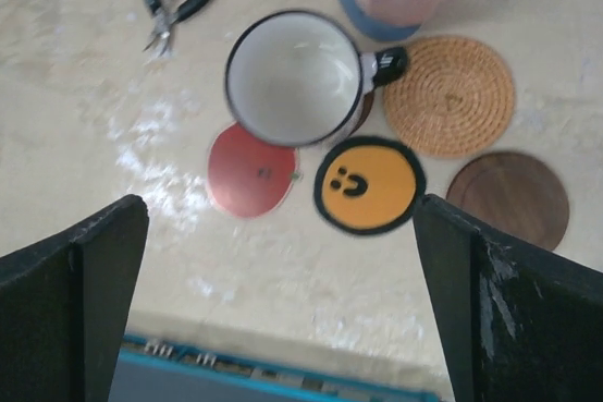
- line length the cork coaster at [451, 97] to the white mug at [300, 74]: 0.137 metres
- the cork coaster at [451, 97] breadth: 0.099 metres
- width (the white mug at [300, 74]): 0.092 metres
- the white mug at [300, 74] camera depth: 0.309 metres
